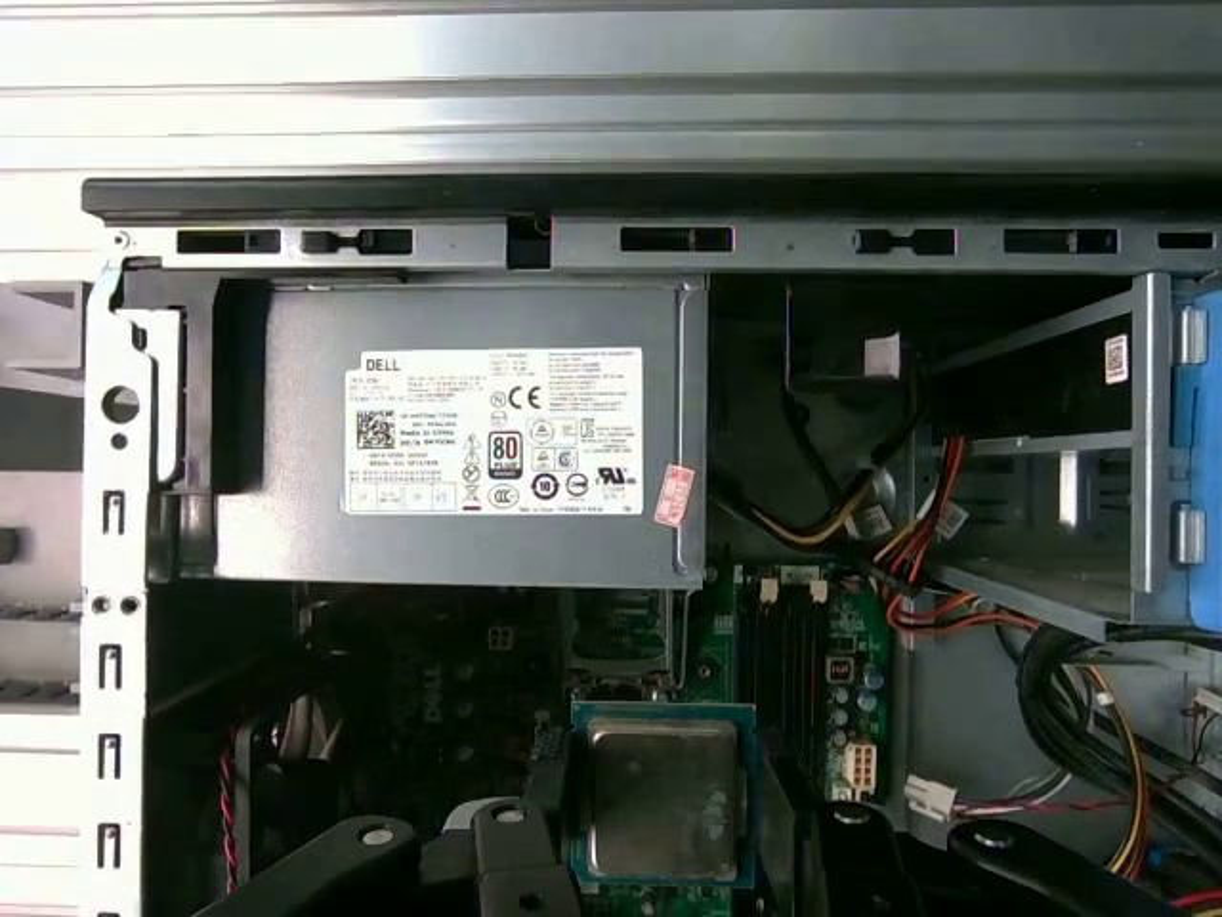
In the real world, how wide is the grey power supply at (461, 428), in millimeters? I'd say 77 mm.
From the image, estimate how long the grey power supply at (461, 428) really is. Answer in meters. Around 0.115 m, longest side.
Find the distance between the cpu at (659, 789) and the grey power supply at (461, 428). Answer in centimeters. Just about 9.9 cm.
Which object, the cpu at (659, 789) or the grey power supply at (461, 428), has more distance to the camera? the grey power supply
